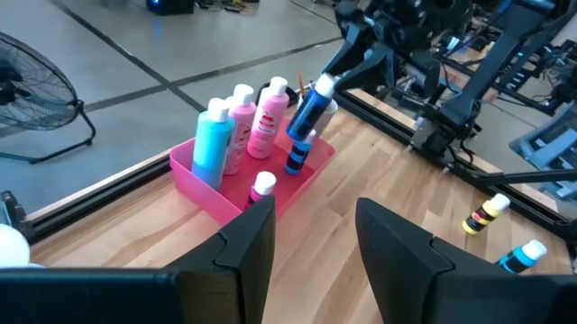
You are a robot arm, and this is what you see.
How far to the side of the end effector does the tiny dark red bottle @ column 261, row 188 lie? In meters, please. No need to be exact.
Something like 0.05 meters to the left.

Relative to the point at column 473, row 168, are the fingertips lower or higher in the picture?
The fingertips are lower in the picture.

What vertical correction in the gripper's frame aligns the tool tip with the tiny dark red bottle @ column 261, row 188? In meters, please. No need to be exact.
The gripper should go 0.11 meters down.

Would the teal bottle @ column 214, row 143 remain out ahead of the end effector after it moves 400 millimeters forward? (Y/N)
N

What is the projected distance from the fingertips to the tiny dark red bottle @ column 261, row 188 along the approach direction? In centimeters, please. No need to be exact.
The tiny dark red bottle @ column 261, row 188: 27 centimeters.

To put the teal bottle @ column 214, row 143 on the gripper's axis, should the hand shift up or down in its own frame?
You'd move down.

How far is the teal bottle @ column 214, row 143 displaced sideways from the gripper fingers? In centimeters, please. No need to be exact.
About 12 centimeters to the left.

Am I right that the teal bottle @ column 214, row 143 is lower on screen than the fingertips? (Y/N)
N.

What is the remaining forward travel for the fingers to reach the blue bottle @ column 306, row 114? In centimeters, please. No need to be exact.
30 centimeters or so.

